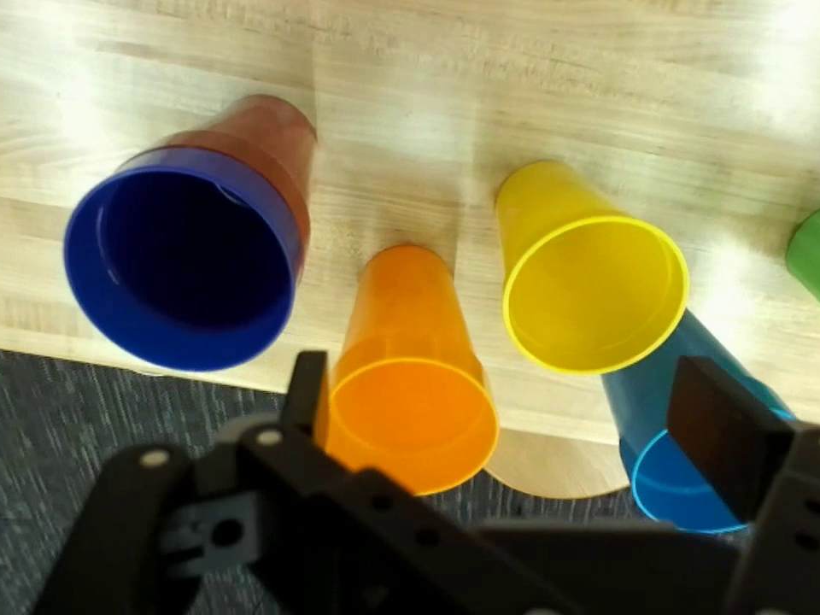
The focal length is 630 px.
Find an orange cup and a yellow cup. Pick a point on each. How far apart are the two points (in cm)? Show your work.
Orange cup: at (414, 385), depth ≈ 36.7 cm
Yellow cup: at (587, 273), depth ≈ 36.9 cm
Offset across the image ≈ 12.1 cm
Depth offset = 36.9 − 36.7 = 0.2 cm
Straight-line distance = √(offset across the image² + depth offset²) = √(12.1² + 0.2²) = 12.1 cm
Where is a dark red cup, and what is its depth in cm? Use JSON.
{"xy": [266, 149], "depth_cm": 27.1}
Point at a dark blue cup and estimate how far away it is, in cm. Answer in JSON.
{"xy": [181, 265], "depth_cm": 31.0}
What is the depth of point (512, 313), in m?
0.314
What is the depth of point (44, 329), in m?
0.468
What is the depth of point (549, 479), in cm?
95.5
